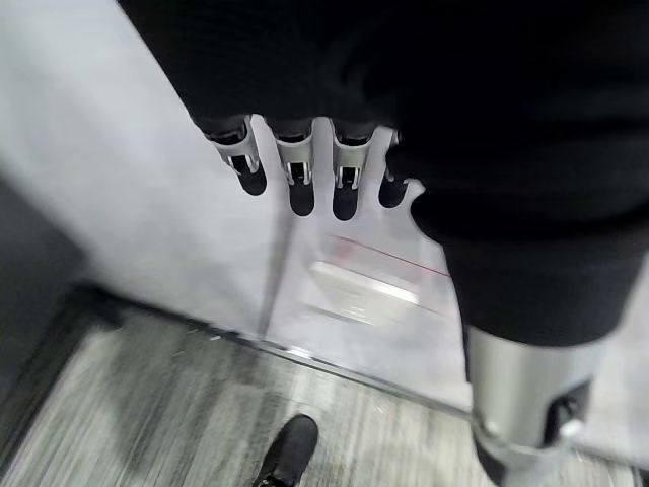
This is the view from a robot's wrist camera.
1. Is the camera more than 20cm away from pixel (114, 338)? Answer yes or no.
Yes
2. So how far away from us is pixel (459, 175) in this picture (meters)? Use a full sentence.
The camera is separated from pixel (459, 175) by 0.06m.
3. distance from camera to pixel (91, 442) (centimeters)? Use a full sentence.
From the viewpoint of this photo, pixel (91, 442) is 49cm away.
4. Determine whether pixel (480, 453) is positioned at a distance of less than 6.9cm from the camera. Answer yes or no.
No
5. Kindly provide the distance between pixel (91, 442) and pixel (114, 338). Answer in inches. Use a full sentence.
In the real scene, pixel (91, 442) and pixel (114, 338) are separated by 6in, point to point.
